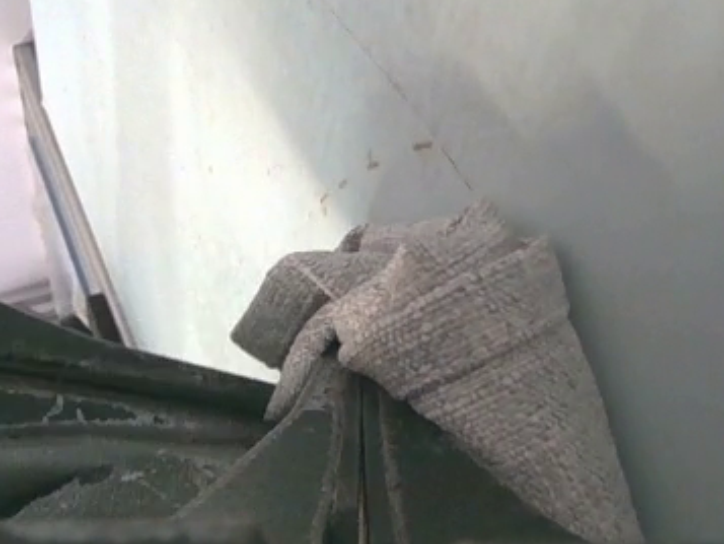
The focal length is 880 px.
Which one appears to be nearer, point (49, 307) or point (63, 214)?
point (63, 214)

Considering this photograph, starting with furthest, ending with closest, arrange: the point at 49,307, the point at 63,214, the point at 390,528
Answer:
1. the point at 49,307
2. the point at 63,214
3. the point at 390,528

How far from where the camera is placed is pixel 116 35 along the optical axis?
31.9 centimetres

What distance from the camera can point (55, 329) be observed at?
0.462ft

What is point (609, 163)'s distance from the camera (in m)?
0.101

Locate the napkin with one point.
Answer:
(459, 317)

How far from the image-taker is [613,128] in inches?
3.90

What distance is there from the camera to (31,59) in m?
0.613

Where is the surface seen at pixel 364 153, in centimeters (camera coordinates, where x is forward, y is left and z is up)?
(15.9, 0.0, 2.2)

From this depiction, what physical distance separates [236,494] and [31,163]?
2.226 feet

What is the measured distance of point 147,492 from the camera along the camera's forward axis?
0.140 metres

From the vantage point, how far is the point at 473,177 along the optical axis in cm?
12.8

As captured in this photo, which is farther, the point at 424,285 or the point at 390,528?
the point at 424,285

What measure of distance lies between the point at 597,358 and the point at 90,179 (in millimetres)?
393

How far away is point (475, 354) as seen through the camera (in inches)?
4.36

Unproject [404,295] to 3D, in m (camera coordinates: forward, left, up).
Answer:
(0.115, -0.006, -0.003)
